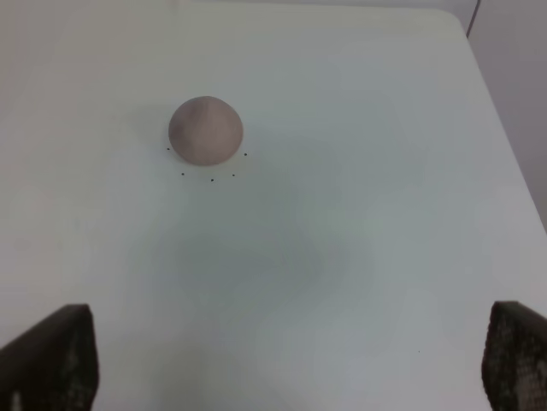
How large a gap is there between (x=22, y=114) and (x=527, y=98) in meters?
0.664

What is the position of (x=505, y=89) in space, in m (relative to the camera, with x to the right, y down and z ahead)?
(0.335, -0.171, 0.745)

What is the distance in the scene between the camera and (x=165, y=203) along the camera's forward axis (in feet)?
1.552

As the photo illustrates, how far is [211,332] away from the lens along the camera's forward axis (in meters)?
0.391

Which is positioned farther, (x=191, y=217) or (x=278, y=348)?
(x=191, y=217)

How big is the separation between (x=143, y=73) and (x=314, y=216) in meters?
0.283

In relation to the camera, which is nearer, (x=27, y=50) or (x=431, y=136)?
(x=431, y=136)

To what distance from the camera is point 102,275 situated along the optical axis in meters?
0.424

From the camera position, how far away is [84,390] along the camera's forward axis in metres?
0.111

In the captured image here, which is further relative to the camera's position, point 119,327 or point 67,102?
point 67,102

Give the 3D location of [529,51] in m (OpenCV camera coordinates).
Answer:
(0.344, -0.210, 0.695)

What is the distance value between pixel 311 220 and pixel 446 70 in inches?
10.76

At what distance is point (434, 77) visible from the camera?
0.589m

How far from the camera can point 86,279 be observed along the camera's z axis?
1.381 feet

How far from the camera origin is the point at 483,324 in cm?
39.5

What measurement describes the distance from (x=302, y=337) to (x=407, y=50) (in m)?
0.397

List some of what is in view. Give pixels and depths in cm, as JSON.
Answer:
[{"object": "peach", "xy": [205, 128], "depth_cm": 46.0}]

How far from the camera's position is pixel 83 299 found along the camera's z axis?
0.409 m
